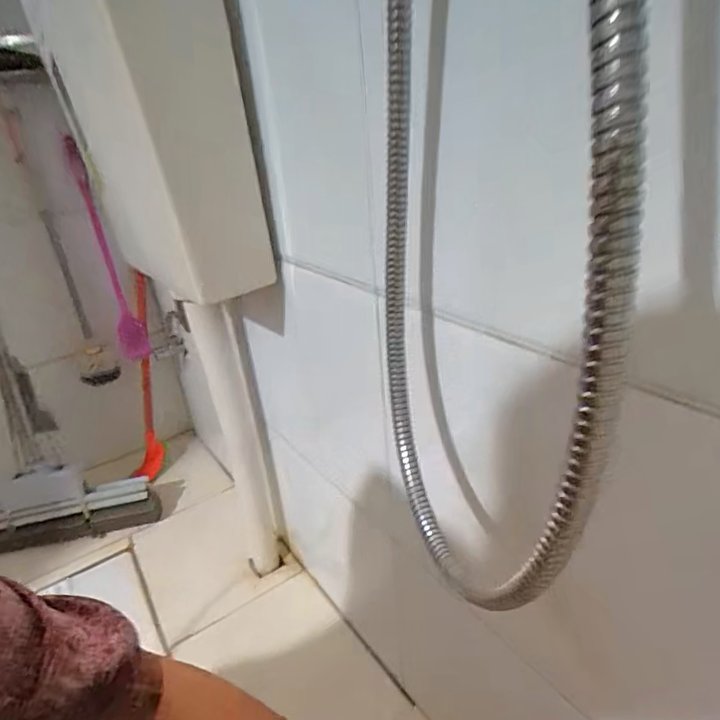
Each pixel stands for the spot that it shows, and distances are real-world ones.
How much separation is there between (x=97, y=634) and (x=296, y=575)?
595 mm

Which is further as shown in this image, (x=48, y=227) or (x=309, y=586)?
(x=48, y=227)

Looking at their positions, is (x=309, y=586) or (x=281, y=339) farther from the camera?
(x=309, y=586)

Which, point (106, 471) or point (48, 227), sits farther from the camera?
point (106, 471)

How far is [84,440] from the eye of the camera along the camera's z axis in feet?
3.517

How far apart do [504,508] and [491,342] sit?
130mm

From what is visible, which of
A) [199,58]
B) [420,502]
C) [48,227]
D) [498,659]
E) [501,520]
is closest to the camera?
[420,502]

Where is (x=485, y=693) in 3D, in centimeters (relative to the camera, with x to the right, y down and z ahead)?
(16.2, 42.8, 63.0)

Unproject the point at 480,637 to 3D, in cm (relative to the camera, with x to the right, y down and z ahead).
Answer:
(16.4, 37.6, 66.5)

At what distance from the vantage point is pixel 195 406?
46.58 inches

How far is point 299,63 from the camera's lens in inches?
16.32

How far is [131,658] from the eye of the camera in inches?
11.09

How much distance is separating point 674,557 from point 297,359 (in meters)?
0.409

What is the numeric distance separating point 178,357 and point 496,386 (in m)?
0.890

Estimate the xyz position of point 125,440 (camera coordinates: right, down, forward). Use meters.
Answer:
(-0.520, 0.179, 1.089)

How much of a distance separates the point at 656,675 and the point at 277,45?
0.560 metres

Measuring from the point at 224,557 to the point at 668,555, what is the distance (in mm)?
778

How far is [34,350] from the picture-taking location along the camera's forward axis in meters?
0.915

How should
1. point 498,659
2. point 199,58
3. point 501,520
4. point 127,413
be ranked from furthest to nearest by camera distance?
point 127,413 → point 498,659 → point 199,58 → point 501,520

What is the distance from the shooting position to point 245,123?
18.96 inches

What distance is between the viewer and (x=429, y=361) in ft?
1.311

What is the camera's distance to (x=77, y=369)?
103.9cm

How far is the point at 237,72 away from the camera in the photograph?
44.7cm
